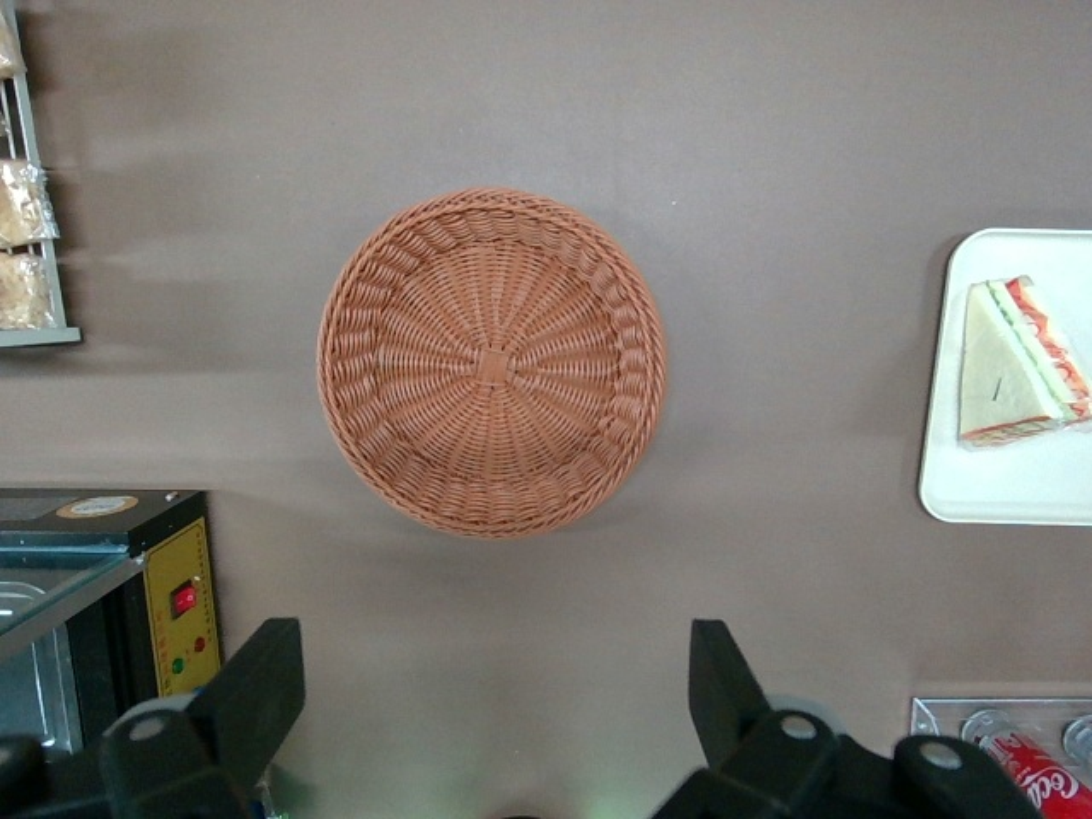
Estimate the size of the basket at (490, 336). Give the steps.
Physical size ≈ 29.1 cm
Opposite edges: (491, 190), (491, 536)
Apparent size = 536 - 190 = 346 px
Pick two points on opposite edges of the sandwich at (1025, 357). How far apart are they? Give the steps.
Physical size ≈ 14.1 cm
Opposite edges: (1025, 277), (1025, 437)
Apparent size = 437 - 277 = 160 px
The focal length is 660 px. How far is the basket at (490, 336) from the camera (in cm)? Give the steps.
Distance = focal length · physical size / apparent size = 660 · 29.1 / 346 = 55.5 cm
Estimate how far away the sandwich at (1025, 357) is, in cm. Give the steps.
Distance = focal length · physical size / apparent size = 660 · 14.1 / 160 = 58.2 cm
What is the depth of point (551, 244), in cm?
56.4
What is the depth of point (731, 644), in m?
0.134
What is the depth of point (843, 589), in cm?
64.0
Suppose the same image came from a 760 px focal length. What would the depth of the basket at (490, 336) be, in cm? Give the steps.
Distance = focal length · physical size / apparent size = 760 · 29.1 / 346 = 63.9 cm
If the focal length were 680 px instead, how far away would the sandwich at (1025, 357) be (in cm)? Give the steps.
Distance = focal length · physical size / apparent size = 680 · 14.1 / 160 = 59.9 cm
